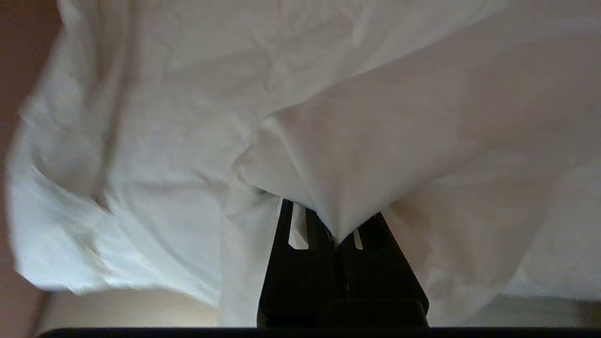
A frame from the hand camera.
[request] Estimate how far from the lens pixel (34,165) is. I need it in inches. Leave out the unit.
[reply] 22.9
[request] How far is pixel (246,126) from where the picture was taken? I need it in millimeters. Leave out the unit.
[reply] 547
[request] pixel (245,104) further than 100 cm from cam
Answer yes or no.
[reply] no
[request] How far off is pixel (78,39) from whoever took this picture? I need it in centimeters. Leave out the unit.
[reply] 73.1
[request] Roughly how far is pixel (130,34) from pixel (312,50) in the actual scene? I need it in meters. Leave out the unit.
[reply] 0.578
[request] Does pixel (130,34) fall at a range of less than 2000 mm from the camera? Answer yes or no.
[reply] yes
